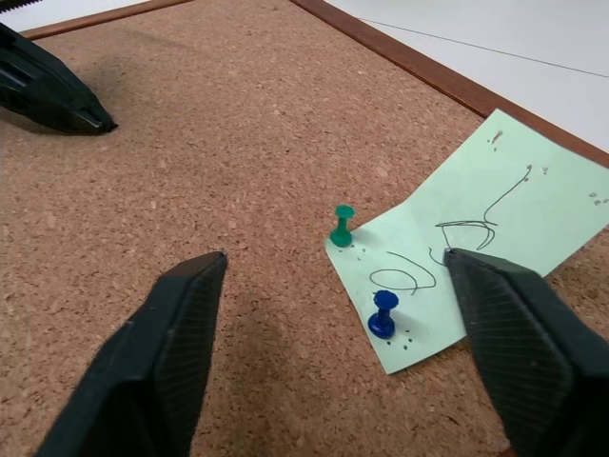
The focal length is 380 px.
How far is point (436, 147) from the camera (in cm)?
16.3
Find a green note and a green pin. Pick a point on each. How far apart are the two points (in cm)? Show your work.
Green note: at (495, 204), depth ~ 11.7 cm
Green pin: at (342, 226), depth ~ 12.6 cm
Offset in the image plane ~ 4.8 cm
Depth offset = 12.6 - 11.7 = 0.9 cm
Straight-line distance = sqrt(offset in the image plane**2 + depth offset**2) = sqrt(4.8**2 + 0.9**2) = 4.9 cm
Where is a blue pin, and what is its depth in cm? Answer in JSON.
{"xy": [383, 312], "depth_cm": 10.2}
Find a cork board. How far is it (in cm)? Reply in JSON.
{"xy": [191, 171], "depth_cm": 16.1}
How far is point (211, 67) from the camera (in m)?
0.23
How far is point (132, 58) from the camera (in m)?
0.24
